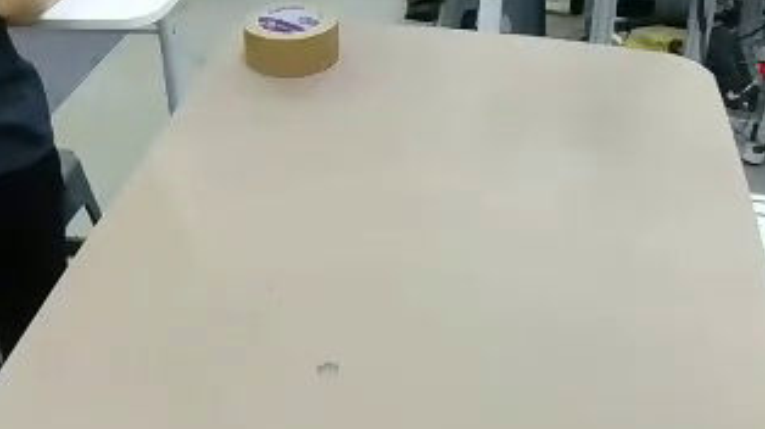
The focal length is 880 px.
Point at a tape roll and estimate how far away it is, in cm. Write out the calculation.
Position in the image: (293, 37)
Edges: (244, 41), (339, 41)
Apparent size = 339 - 244 = 95 px
True size ~ 10.7 cm
Depth = focal length * true size / apparent size = 880 * 10.7 / 95 = 99.1 cm
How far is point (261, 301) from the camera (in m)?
0.691
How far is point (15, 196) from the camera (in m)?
1.107
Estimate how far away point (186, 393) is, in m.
0.620
